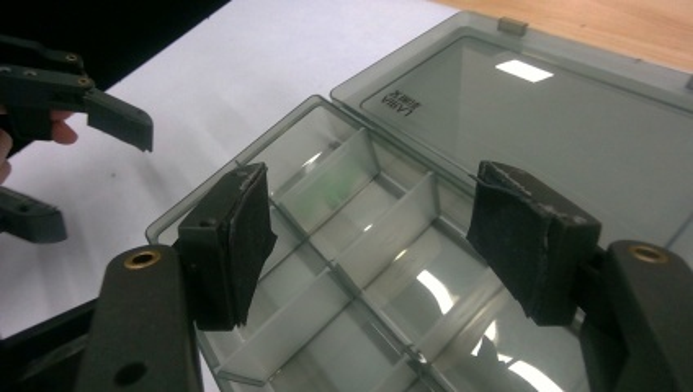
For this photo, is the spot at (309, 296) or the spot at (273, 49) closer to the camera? the spot at (309, 296)
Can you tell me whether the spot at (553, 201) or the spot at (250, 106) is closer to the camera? the spot at (553, 201)
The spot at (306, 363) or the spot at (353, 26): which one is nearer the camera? the spot at (306, 363)
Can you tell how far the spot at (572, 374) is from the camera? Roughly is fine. 14 cm
